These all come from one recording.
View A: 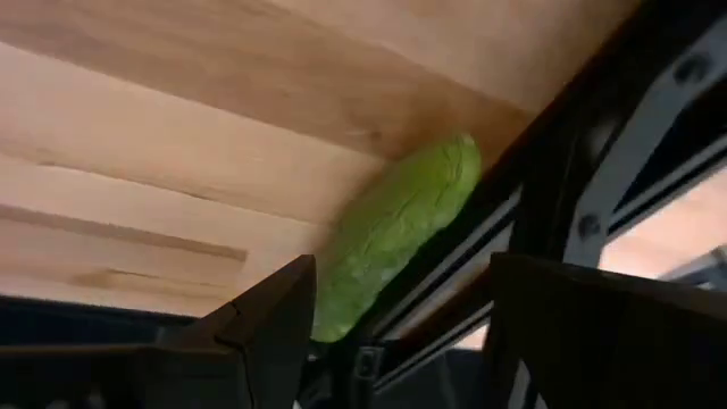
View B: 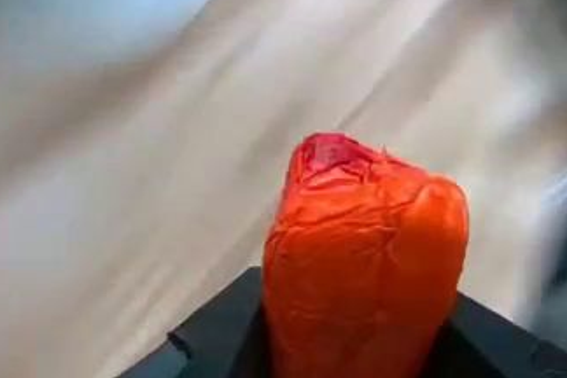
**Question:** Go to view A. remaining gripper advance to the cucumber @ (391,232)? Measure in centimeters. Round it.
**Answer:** 4 cm

